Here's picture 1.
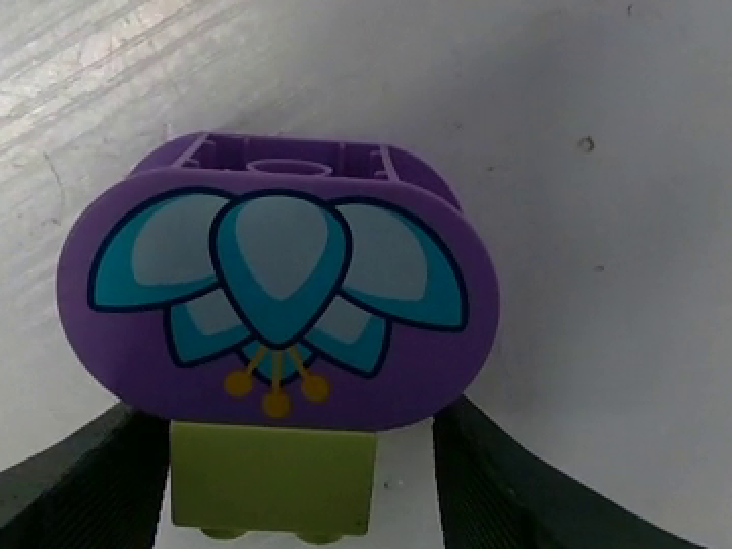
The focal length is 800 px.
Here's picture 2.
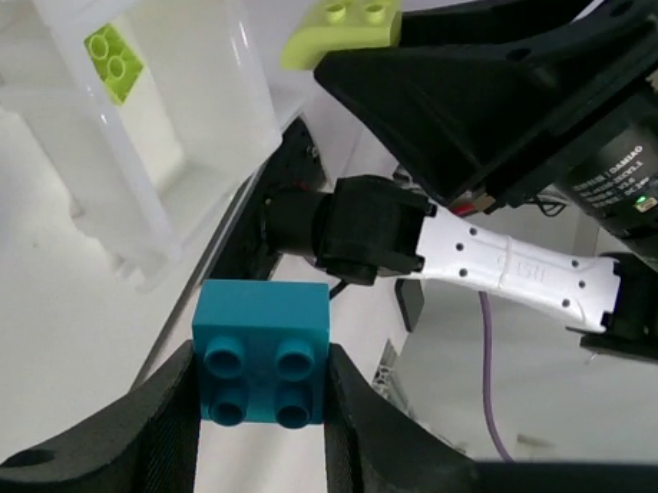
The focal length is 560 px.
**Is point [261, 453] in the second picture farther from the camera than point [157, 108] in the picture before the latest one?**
yes

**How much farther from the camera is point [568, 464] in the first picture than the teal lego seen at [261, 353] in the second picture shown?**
1.4 in

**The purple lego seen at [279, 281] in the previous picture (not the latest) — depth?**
4.2 in

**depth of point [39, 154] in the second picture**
12.5 in

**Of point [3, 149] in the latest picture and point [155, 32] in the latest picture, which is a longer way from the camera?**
point [155, 32] in the latest picture

